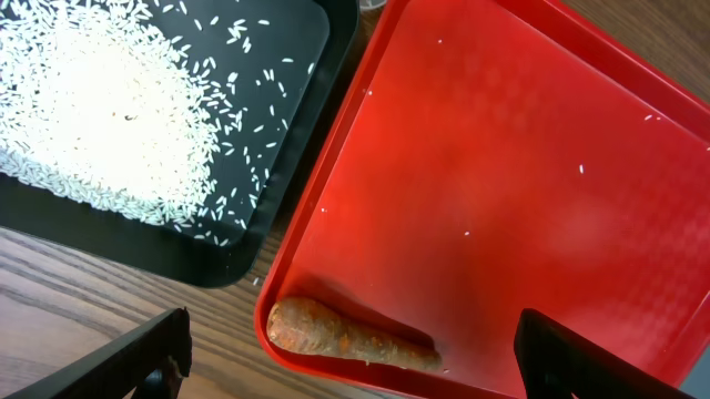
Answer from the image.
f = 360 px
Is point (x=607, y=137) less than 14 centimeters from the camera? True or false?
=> false
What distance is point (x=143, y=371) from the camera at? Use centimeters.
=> Looks like 7.5 centimeters.
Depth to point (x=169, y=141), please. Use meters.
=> 0.213 meters from the camera.
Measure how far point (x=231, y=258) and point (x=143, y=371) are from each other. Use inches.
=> Straight line: 6.1 inches.
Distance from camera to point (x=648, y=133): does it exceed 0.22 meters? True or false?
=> true
